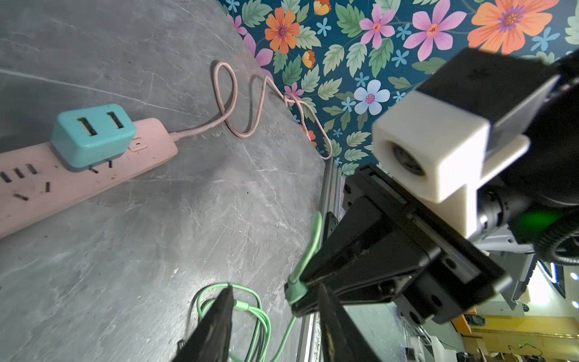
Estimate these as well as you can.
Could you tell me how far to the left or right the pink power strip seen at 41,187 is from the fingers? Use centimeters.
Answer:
16.9 cm left.
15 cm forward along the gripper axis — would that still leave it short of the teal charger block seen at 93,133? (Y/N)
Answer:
N.
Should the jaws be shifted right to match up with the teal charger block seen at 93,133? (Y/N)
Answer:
N.
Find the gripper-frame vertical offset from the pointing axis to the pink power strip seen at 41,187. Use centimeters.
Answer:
The up/down move of the end effector in its own frame that lines it up with the pink power strip seen at 41,187 is 2.0 cm up.
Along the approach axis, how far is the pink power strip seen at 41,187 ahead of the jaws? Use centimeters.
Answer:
Close to 6.4 cm.
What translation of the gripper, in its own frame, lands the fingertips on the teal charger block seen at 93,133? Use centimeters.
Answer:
Go 12.8 cm left, 5.3 cm up and 7.5 cm forward.
